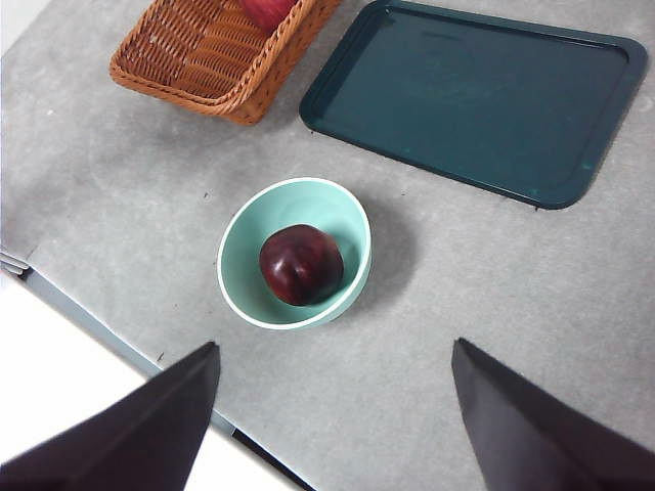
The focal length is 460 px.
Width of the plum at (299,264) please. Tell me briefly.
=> The estimated width of the plum at (299,264) is 6.0 centimetres.
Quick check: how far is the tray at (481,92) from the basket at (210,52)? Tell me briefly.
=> The basket at (210,52) lies at a distance from the tray at (481,92) of about 31.4 centimetres.
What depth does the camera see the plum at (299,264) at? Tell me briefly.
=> The distance between the lens and the plum at (299,264) is 32.7 centimetres.
